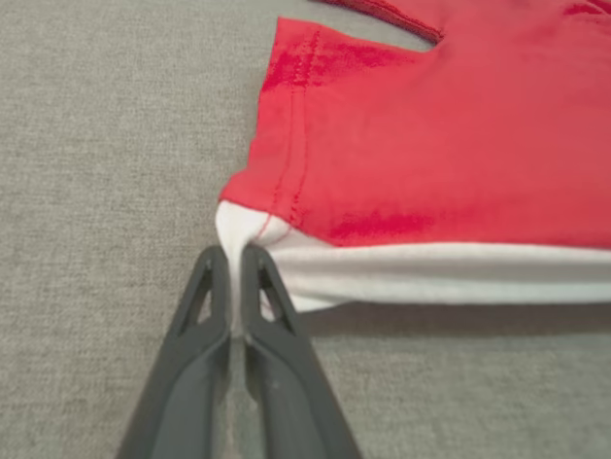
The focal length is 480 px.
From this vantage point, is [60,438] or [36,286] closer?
[60,438]

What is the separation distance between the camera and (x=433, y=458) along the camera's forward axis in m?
0.113

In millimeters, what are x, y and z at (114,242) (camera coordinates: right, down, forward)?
(-55, 4, 132)

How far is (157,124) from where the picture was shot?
171mm

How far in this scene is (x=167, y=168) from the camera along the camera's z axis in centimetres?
15.7

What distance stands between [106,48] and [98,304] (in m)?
0.139

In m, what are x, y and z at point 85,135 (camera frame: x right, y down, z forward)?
(-0.078, -0.034, 0.161)

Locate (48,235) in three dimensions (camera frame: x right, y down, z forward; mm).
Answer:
(-75, 2, 130)

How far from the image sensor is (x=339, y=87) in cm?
20.1

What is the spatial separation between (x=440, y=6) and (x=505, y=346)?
0.221m

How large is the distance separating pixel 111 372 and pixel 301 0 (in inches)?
9.94

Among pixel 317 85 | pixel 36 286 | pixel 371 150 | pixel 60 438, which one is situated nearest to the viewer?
pixel 60 438

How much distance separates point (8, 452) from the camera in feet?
0.307

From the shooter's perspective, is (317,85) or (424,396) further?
(317,85)

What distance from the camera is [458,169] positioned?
167 mm

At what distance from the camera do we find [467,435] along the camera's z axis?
0.387ft

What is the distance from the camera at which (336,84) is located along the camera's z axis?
0.665 feet

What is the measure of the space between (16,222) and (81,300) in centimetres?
3.6

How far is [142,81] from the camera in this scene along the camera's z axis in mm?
190

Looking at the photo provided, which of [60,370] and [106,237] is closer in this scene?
[60,370]

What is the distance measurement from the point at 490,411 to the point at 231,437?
64 millimetres

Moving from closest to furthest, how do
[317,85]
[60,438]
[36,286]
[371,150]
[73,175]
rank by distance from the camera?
[60,438] < [36,286] < [73,175] < [371,150] < [317,85]

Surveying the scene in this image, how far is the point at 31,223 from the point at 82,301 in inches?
1.31
